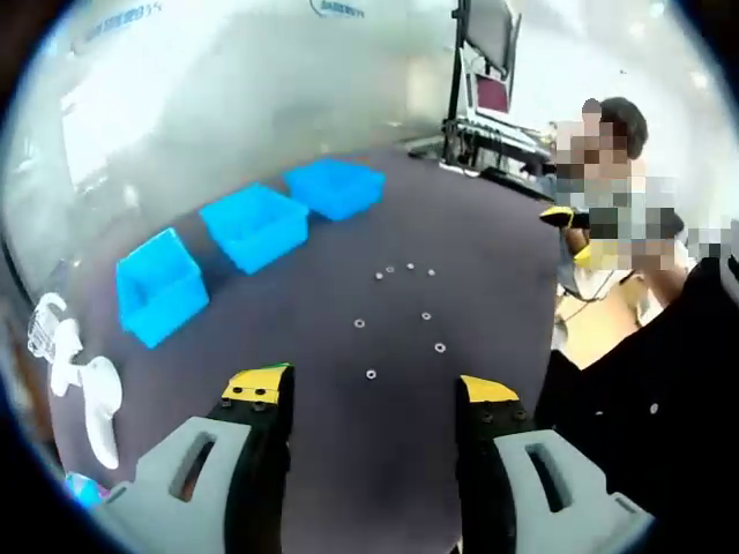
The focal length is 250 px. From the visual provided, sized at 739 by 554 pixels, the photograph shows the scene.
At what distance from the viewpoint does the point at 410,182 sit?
54.6cm

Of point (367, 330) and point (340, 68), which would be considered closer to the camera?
point (367, 330)

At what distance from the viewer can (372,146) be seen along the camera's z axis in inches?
35.11

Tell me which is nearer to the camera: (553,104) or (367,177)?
(367,177)

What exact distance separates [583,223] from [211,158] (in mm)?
743

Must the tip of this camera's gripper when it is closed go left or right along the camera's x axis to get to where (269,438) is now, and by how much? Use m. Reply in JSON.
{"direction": "left", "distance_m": 0.032}

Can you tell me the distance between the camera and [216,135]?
424 mm

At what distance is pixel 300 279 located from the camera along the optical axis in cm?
29.1

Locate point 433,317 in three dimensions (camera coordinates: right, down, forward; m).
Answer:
(0.061, 0.055, 0.256)

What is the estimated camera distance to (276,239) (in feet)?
0.996

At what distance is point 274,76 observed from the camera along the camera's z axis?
44.5cm

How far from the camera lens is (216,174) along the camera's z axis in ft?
1.568

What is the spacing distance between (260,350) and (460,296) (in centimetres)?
23.1

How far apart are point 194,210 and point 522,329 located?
2.118ft

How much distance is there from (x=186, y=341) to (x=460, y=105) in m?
1.044

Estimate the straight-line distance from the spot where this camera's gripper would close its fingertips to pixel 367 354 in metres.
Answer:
0.101

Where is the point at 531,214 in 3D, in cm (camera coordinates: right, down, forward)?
(36.0, -12.4, 48.1)

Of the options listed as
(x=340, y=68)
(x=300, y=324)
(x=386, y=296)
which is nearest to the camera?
(x=300, y=324)

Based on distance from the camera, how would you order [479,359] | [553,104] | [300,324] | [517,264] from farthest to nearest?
[553,104], [517,264], [300,324], [479,359]

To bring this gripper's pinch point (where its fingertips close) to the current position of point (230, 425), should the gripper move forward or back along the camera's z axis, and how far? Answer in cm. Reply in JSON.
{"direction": "back", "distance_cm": 6.8}

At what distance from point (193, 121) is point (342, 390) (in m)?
0.595

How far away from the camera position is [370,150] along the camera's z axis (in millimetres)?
766

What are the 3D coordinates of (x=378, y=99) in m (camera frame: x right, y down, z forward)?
(0.003, -0.639, 0.782)

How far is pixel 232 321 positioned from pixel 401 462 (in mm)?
220

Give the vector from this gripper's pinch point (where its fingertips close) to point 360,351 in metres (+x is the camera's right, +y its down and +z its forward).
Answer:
(-0.013, 0.029, 0.098)

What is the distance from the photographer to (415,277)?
30.3 centimetres
